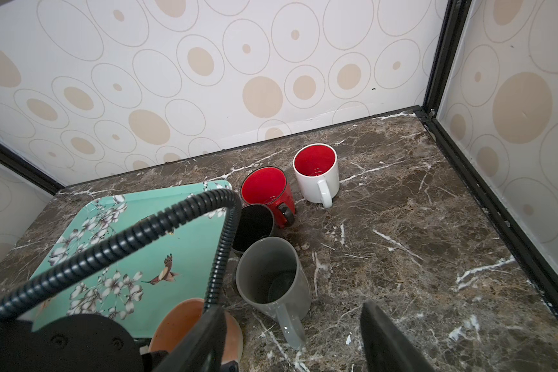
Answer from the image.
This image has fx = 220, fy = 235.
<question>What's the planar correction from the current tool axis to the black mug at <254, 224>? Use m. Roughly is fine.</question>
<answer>Move 0.07 m to the left and 0.13 m down.</answer>
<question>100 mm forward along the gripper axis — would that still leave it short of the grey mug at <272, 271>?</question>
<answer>yes</answer>
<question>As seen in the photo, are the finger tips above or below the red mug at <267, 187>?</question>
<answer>In the photo, the finger tips are below the red mug at <267, 187>.</answer>
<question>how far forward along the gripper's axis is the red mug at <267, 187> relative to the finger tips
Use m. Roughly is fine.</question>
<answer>0.34 m more.</answer>
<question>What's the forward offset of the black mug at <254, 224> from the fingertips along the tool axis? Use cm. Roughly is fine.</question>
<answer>26 cm forward.</answer>
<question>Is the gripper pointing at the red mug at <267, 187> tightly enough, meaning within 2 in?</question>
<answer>no</answer>
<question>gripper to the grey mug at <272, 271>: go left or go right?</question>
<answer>My answer: left.</answer>
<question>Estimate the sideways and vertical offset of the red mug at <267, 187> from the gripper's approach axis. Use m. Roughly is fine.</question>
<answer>The alignment correction needed for the red mug at <267, 187> in gripper coordinates is 0.05 m to the left and 0.10 m down.</answer>
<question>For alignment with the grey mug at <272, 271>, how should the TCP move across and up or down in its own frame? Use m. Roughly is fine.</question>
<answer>The sideways and vertical offset from the gripper's axis to the grey mug at <272, 271> is 0.03 m to the left and 0.17 m down.</answer>
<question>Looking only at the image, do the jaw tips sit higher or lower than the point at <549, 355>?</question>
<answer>The jaw tips are higher in the image.</answer>
